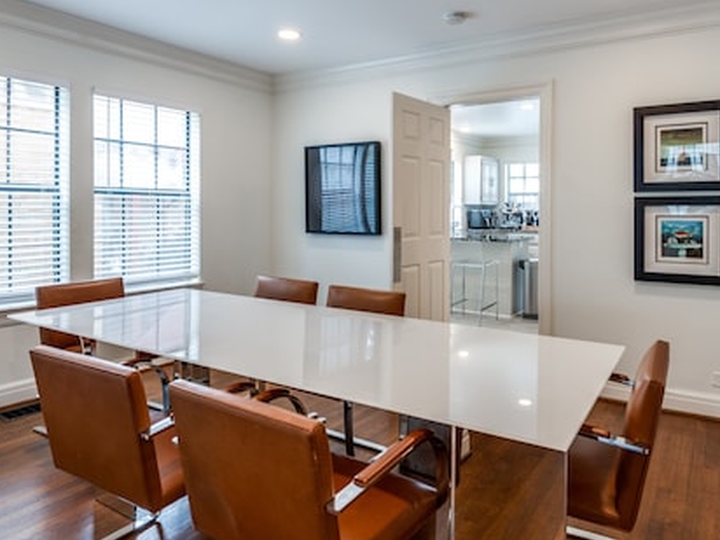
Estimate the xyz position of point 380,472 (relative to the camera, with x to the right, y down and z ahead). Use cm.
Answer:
(5, 47, 130)

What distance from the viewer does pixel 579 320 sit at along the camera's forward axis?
3.60m

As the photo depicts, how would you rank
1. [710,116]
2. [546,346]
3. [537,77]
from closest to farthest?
[546,346] < [710,116] < [537,77]

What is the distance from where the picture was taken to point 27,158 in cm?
360

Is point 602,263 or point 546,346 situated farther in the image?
point 602,263

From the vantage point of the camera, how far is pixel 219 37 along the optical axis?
3976mm

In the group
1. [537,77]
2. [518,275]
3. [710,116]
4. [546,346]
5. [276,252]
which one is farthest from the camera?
[518,275]

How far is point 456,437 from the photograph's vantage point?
1.38 metres

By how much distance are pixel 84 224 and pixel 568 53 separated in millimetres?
3567

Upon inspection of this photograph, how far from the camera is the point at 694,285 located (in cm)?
318

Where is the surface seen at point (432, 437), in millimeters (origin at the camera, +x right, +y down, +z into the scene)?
(205, 458, 1509)

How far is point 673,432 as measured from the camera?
304cm

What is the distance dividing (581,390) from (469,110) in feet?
18.9

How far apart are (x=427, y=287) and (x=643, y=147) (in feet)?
5.81

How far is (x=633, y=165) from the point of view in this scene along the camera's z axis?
129 inches

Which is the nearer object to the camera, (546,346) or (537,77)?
(546,346)

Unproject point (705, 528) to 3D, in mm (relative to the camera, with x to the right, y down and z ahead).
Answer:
(1386, 1030, 2135)

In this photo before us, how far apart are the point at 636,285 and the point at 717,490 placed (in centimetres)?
133

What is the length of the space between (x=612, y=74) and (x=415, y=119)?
1347mm

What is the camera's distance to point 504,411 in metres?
1.36

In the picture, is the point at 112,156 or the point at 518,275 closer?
the point at 112,156

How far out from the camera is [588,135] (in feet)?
11.3

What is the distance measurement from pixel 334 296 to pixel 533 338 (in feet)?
4.00
